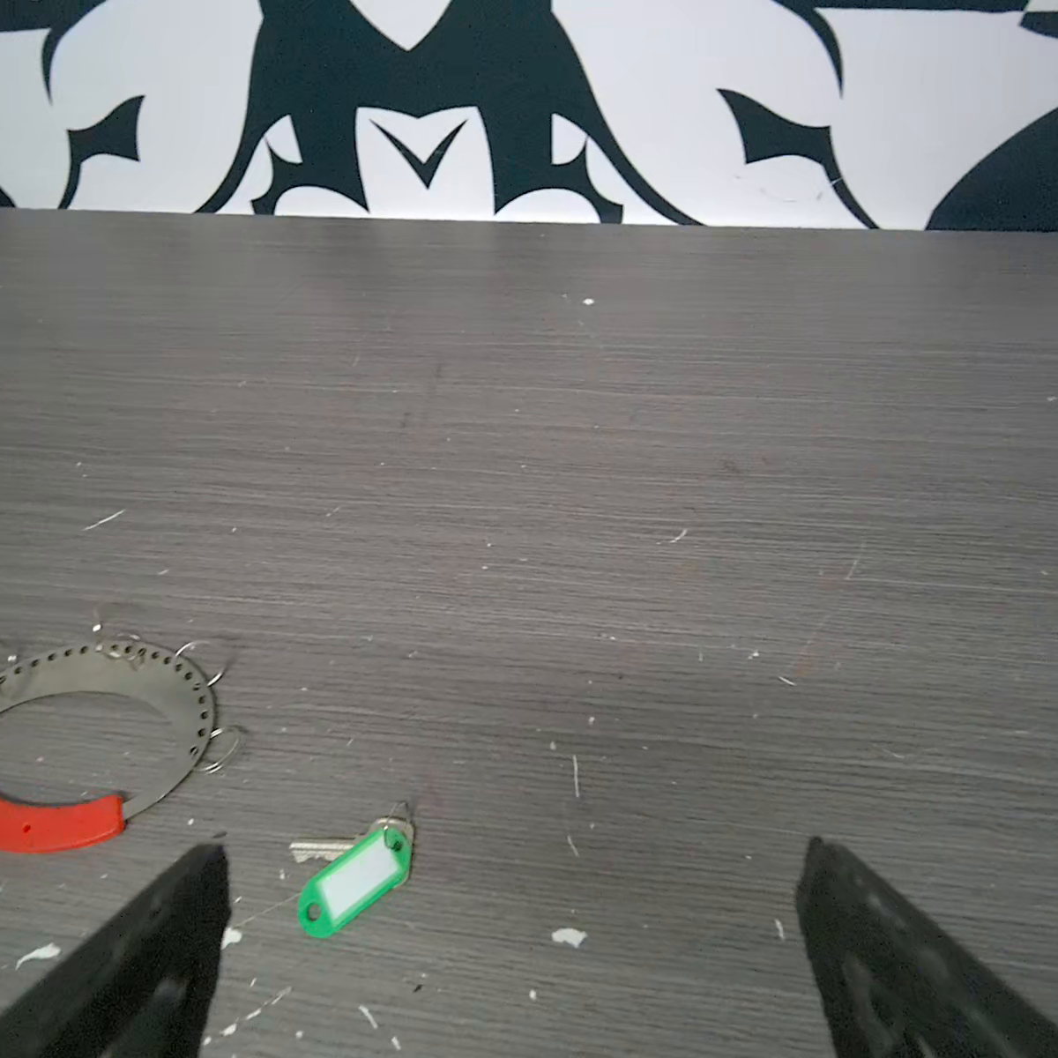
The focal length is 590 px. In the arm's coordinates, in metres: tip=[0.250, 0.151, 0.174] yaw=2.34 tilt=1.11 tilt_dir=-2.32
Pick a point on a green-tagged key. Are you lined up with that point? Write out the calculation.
Green-tagged key: pixel (357, 875)
Spot straight below the gripper: (560, 950)
Offset right in the image: about -0.082 m
Offset up in the image: about 0.025 m
Image right, in the arm's axes = (cos(yaw), sin(yaw)) = (cos(2.34), sin(2.34)) = (-0.696, 0.718)
Image up, in the arm's axes = (-sin(yaw), cos(yaw)) = (-0.718, -0.696)
Move = offset right * image right + offset up * image up = -0.082 * (-0.696, 0.718) + 0.025 * (-0.718, -0.696) = (0.039, -0.076) m
Target = tip + move = (0.250, 0.151) + (0.039, -0.076) = (0.289, 0.075) m
Length of the move = sqrt(0.039^2 + (-0.076)^2) = 0.085 m
Lined up (within 0.02 m)? 0.085 >= 0.02, so no
